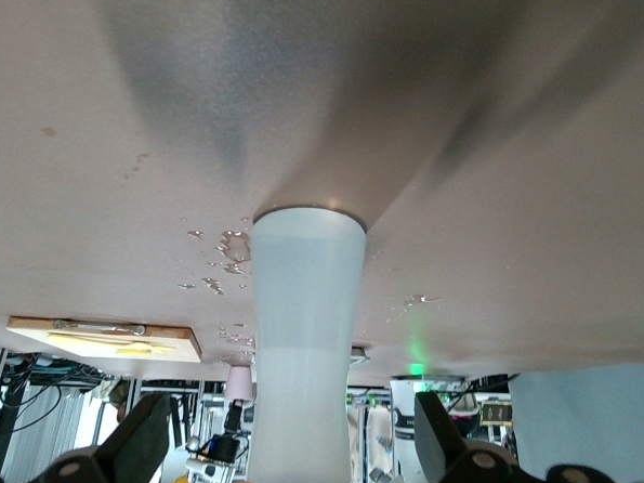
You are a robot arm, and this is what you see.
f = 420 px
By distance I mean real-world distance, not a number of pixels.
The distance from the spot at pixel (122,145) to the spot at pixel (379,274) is 0.220 m.
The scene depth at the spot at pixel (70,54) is 0.135 m.
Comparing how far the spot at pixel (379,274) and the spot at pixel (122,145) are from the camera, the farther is the spot at pixel (379,274).
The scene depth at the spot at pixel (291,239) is 0.230 m.
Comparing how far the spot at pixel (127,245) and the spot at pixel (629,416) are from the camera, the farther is the spot at pixel (629,416).
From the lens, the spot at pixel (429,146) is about 0.179 m away.
